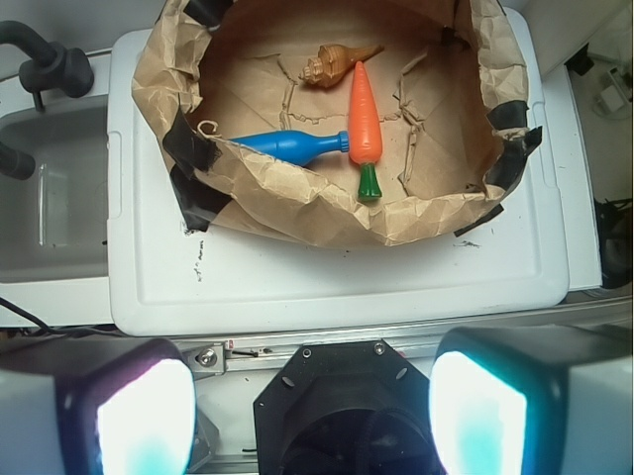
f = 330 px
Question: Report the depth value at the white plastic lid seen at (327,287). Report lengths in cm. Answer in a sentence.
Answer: Looking through the camera, the white plastic lid seen at (327,287) is about 27.2cm away.

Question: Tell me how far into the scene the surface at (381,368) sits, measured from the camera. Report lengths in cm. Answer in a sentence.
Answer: The estimated depth of the surface at (381,368) from the camera is 24.4cm.

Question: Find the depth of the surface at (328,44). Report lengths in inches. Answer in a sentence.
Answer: From the viewpoint of this photo, the surface at (328,44) is 11.2in away.

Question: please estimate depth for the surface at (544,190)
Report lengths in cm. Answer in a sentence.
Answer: The depth of the surface at (544,190) is 27.8cm.

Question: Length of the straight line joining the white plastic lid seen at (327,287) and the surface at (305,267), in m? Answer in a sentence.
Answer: The distance separating the white plastic lid seen at (327,287) and the surface at (305,267) is roughly 0.024m.

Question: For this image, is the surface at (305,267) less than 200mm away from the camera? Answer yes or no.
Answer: no

